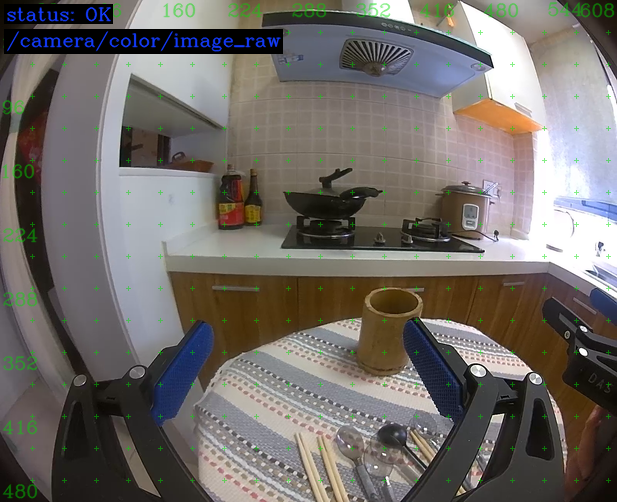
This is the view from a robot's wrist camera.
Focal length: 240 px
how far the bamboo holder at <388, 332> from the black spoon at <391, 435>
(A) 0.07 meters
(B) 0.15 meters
(B)

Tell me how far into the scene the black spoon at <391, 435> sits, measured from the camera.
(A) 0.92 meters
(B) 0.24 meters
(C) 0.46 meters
(B)

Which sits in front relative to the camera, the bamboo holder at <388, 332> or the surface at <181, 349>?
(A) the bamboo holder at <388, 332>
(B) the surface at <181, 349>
(B)

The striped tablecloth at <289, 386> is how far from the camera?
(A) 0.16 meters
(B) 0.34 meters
(B)

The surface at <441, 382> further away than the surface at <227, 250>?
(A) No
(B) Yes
(A)

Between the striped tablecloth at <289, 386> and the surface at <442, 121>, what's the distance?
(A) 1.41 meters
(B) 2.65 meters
(A)

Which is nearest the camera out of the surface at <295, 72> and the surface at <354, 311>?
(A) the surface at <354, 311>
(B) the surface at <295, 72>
(A)

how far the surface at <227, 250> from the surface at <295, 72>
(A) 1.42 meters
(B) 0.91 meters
(B)

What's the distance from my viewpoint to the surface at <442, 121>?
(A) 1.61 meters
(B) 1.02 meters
(B)

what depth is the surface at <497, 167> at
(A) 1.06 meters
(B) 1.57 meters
(A)

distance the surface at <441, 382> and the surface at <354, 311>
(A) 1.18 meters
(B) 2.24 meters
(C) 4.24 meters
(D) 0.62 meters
(D)

